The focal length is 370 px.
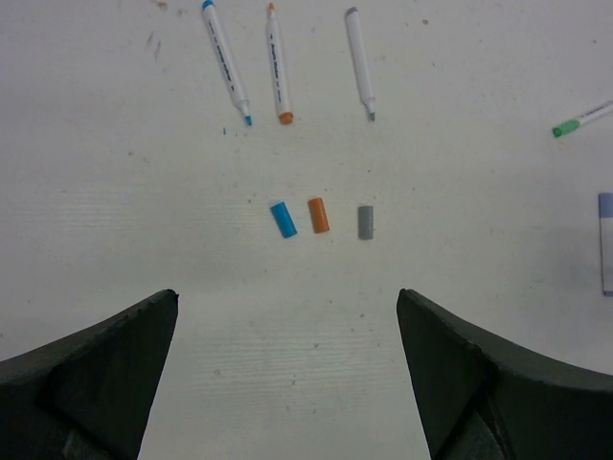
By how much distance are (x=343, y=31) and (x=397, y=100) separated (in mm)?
85

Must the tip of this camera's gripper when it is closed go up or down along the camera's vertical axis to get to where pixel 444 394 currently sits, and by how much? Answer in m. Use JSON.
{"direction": "down", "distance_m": 0.019}

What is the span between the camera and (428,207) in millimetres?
373

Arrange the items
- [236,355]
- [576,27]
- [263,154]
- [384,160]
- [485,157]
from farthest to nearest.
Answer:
[576,27]
[485,157]
[384,160]
[263,154]
[236,355]

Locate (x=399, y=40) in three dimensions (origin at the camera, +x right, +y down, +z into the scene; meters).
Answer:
(0.090, -0.197, 0.381)

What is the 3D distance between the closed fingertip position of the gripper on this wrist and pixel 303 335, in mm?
189

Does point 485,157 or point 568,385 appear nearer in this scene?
point 568,385

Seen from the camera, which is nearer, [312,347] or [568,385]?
[568,385]

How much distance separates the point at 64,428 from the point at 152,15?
335 mm

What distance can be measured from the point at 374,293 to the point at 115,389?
0.899 feet

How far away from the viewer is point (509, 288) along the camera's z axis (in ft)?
1.291

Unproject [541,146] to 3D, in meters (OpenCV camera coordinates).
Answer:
(0.263, -0.099, 0.424)

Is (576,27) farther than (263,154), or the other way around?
(576,27)

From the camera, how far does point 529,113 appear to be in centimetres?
42.3

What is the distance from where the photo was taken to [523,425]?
65mm

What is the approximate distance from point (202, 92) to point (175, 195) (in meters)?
0.092

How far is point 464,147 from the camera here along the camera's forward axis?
1.287 ft

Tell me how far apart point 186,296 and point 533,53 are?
18.35 inches

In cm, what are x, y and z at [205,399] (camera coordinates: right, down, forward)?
(-8.6, 13.4, 29.8)

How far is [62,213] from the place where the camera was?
0.920 feet

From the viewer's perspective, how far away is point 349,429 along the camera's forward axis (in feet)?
1.083

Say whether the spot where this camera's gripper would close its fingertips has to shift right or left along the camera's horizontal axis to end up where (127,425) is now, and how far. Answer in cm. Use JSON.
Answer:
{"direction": "left", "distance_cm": 4.4}

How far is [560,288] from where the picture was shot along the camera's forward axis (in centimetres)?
41.4

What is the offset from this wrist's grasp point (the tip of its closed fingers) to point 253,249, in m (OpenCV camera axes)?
(-0.042, -0.010, 0.171)

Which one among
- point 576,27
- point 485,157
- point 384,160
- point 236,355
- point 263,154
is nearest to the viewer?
point 236,355

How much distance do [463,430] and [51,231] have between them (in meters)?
0.303

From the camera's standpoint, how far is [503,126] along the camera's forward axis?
410 millimetres
